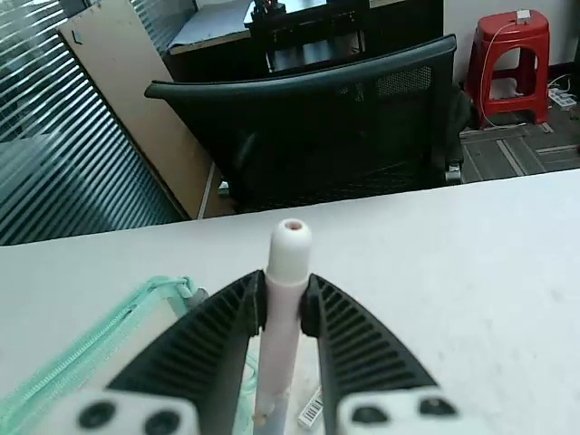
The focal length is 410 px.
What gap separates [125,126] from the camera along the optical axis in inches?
41.56

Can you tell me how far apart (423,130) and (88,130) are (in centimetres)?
84.9

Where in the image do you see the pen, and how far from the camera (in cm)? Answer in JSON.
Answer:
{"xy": [288, 273], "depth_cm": 12.6}

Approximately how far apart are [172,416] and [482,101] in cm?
171.0

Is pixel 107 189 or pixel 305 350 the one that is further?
pixel 107 189

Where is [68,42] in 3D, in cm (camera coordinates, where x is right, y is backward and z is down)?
(-52.0, -92.4, -39.7)

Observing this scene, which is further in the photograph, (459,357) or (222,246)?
(222,246)

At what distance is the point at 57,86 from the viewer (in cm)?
97.5

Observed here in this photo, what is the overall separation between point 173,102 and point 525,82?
1475 mm

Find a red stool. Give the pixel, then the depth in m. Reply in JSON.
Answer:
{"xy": [512, 63], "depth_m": 1.623}

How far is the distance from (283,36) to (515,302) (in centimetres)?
95.9

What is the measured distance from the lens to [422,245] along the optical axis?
1.670ft

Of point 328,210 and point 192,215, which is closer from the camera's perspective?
point 328,210

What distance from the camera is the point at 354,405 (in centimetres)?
7.7

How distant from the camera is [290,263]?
0.407 feet

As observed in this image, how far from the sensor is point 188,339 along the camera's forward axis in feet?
0.32

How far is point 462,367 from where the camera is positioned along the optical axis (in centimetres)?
39.0

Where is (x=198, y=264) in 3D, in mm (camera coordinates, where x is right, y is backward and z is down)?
(-142, -583, 66)

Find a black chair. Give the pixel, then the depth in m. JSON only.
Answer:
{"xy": [317, 127], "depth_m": 0.635}

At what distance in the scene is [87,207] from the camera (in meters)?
1.03
